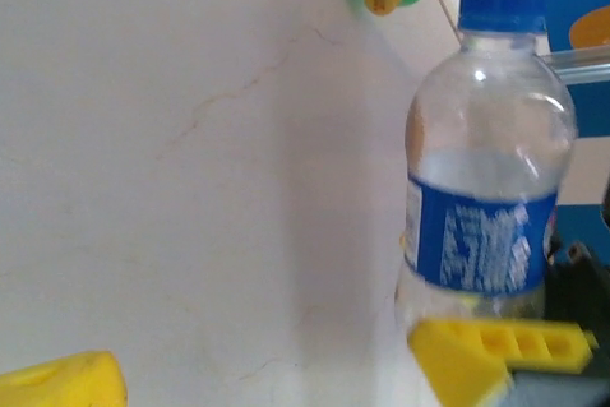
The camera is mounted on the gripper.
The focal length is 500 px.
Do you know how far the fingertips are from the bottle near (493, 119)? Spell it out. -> eleven centimetres
